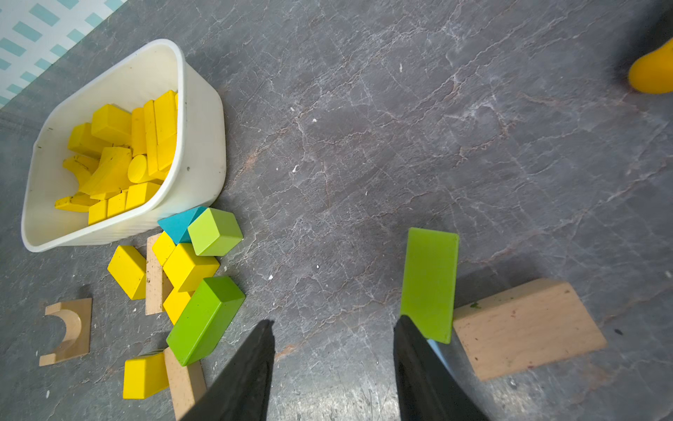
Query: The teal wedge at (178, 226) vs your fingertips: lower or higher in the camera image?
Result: The teal wedge at (178, 226) is higher in the camera image.
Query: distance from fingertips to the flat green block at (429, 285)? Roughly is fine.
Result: It's 7cm.
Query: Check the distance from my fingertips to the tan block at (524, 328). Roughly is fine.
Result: About 10cm from the tan block at (524, 328).
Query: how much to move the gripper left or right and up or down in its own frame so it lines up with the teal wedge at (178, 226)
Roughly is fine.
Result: You'd move 15cm left and 3cm down.
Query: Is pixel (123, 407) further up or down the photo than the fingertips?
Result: In the photo, pixel (123, 407) appears further down.
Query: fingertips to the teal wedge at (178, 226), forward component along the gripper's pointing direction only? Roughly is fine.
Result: 13cm from the fingertips.
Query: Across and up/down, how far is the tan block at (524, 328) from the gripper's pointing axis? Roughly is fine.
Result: Move 10cm right and 2cm down.
